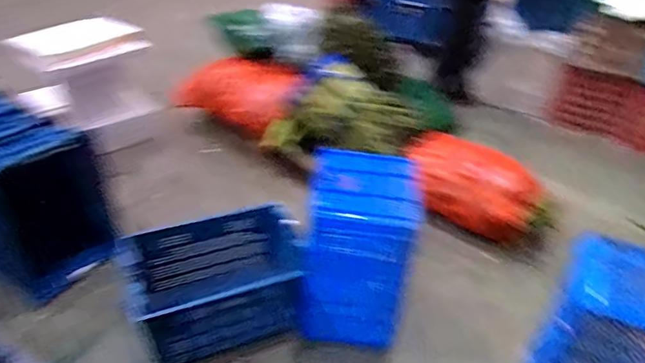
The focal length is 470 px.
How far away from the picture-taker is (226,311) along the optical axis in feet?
5.251

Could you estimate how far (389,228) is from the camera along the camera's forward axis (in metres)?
1.630

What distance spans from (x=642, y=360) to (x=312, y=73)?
1926 millimetres

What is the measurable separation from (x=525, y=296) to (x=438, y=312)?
0.416 meters

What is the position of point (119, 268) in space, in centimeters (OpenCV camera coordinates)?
(-75.9, 32.5, 180.1)

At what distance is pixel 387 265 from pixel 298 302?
1.106ft

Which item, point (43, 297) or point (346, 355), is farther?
point (43, 297)

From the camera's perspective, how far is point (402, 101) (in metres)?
2.686

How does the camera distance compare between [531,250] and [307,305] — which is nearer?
[307,305]

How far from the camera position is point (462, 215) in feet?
6.718

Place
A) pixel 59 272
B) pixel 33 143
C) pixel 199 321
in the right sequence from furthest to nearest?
1. pixel 59 272
2. pixel 33 143
3. pixel 199 321

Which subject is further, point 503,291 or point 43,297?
point 503,291

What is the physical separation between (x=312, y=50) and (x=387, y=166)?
123.6cm

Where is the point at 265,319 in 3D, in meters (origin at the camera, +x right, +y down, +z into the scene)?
(-0.198, 0.482, 1.659)

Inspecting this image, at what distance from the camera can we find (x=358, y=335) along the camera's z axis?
1752 millimetres

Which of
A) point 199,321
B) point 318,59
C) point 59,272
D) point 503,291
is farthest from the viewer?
point 318,59

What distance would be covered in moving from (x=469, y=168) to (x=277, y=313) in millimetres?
1058

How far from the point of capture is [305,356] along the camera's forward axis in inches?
66.29

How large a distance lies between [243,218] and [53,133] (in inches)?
30.34

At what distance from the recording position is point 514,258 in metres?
2.149

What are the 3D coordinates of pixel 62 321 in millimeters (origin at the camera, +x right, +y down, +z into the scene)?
(-950, 515, 1772)

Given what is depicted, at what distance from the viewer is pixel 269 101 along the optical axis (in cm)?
281.0

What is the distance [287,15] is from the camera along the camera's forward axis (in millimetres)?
2705
